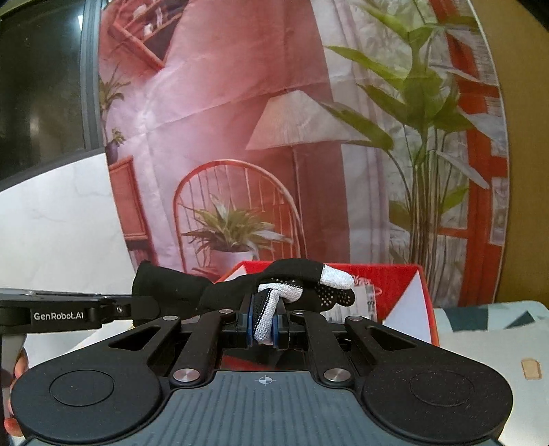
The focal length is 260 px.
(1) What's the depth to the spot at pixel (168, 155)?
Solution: It's about 28.5 in away.
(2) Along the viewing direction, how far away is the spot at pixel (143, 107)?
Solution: The depth is 27.7 in.
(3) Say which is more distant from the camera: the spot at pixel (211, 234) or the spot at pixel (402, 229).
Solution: It's the spot at pixel (211, 234).
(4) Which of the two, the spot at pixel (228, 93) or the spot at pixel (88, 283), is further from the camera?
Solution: The spot at pixel (88, 283) is further.
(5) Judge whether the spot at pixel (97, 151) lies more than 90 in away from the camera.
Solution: No.
